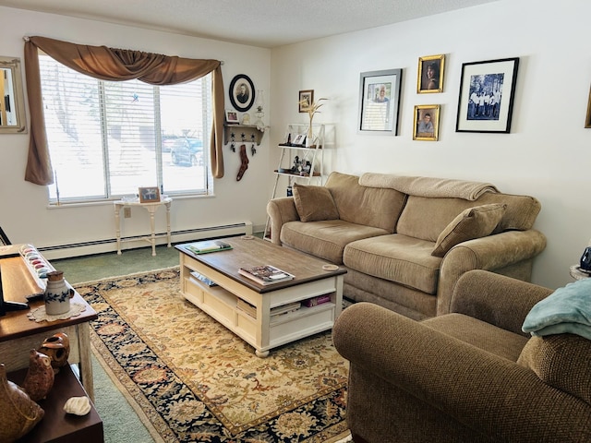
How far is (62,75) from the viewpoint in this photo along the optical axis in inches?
166

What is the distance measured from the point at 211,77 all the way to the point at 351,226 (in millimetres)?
2600

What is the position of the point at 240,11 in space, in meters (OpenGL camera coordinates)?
(-0.49, 1.87, -3.83)

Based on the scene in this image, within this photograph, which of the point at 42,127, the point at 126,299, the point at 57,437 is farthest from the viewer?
the point at 42,127

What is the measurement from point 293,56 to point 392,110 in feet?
5.65

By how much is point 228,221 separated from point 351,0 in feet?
10.2

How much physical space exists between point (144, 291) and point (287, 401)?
188cm

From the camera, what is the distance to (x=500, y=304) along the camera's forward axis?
1.94 m

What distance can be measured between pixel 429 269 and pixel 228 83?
143 inches

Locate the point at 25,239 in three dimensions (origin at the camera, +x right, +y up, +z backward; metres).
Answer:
(-2.64, -0.18, -4.21)

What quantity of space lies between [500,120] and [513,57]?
467mm

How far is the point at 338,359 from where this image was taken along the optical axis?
8.30 ft

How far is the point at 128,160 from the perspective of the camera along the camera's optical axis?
473 centimetres

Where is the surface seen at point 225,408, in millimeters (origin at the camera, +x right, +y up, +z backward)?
(-333, -892, -2051)

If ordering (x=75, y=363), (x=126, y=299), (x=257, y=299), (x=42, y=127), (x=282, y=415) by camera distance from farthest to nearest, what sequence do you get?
1. (x=42, y=127)
2. (x=126, y=299)
3. (x=257, y=299)
4. (x=282, y=415)
5. (x=75, y=363)

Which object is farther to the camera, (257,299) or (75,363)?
(257,299)

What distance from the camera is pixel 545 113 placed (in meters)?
3.14

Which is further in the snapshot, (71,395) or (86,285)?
(86,285)

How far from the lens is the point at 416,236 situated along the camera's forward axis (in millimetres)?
3576

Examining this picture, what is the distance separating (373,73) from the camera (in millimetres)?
4293

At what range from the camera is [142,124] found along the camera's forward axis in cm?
478

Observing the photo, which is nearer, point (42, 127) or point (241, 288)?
point (241, 288)

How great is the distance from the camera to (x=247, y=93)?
5453mm
